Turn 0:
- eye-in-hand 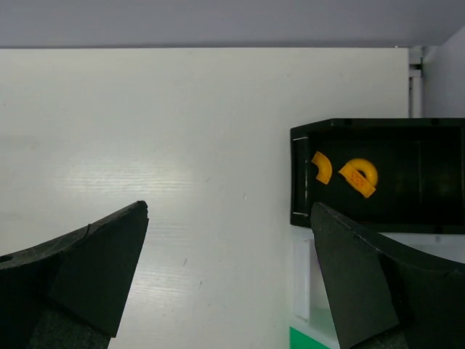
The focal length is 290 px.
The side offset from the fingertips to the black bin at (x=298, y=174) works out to 8 centimeters right.
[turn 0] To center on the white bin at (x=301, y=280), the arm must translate right.
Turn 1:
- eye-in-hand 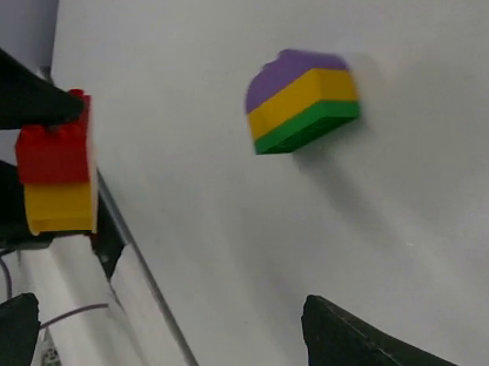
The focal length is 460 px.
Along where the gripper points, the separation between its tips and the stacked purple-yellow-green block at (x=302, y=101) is 15 centimeters.
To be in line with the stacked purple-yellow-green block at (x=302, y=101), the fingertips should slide 7 centimeters right.
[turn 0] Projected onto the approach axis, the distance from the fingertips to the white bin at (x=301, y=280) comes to 4 centimeters.
